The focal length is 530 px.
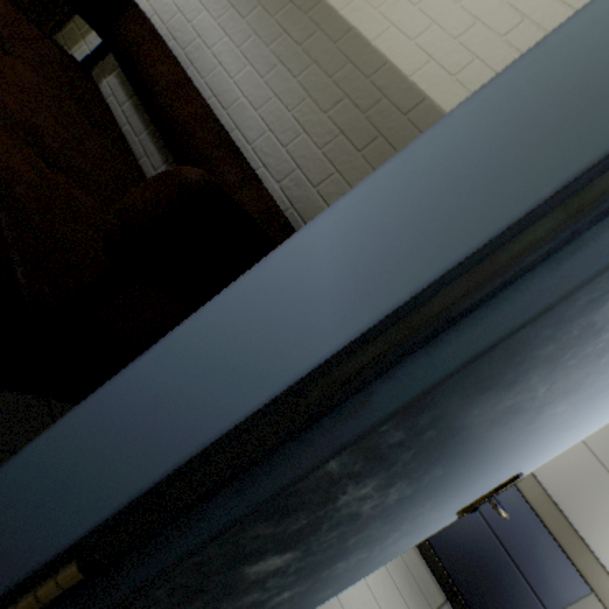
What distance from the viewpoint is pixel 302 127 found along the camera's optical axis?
206 cm

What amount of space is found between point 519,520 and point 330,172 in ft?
11.7

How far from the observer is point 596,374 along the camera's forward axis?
1061 mm

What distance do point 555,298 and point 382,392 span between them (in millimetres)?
262

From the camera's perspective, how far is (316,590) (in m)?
1.46

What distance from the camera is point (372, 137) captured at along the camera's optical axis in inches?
75.1

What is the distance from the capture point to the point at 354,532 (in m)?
1.14

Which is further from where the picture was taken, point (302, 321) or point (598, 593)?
point (598, 593)

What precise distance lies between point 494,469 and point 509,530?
340 centimetres

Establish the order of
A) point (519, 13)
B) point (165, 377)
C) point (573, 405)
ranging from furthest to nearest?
point (519, 13) > point (573, 405) > point (165, 377)

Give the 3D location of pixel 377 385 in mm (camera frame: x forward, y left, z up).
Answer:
(760, -106, -120)

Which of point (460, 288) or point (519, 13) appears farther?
point (519, 13)

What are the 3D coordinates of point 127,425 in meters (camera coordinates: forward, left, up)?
(0.81, 0.28, -0.19)

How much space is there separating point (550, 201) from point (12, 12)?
240 cm

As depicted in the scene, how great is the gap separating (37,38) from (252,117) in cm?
100

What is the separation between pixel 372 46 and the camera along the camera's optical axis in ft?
6.72

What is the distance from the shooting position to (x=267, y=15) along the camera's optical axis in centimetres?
235

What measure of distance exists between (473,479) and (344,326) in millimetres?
785

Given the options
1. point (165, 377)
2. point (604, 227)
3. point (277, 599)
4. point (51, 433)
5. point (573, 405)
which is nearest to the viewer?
point (604, 227)

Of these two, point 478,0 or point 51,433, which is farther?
point 478,0

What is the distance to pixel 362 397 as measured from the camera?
763mm

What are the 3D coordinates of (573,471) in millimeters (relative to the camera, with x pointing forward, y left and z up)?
(4145, -2127, -1332)

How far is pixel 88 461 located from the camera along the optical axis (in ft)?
2.70
